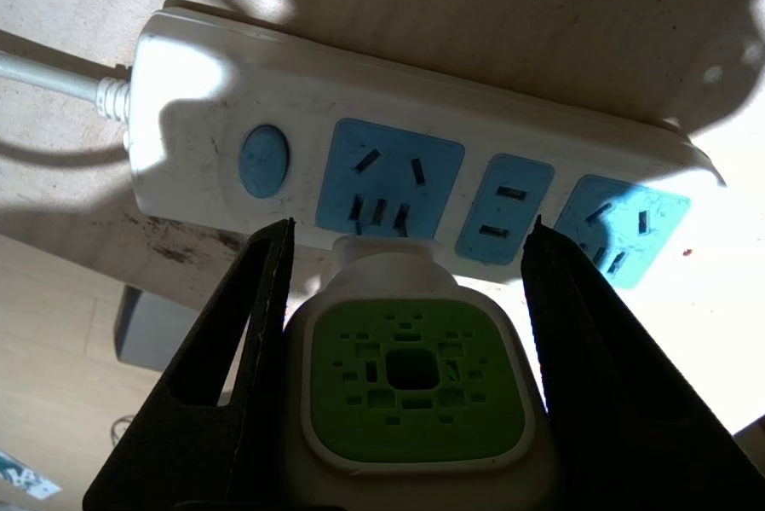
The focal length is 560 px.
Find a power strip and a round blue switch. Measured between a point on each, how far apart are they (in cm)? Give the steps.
Power strip: at (315, 133), depth ≈ 14.4 cm
Round blue switch: at (262, 161), depth ≈ 14.8 cm
Gap in the image plane ≈ 1.6 cm
Depth gap = 14.8 - 14.4 = 0.4 cm
Straight-line distance = √(gap in the image plane² + depth gap²) = √(1.6² + 0.4²) = 1.6 cm
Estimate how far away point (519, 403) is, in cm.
8.5
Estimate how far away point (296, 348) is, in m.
0.094
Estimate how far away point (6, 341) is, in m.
1.327
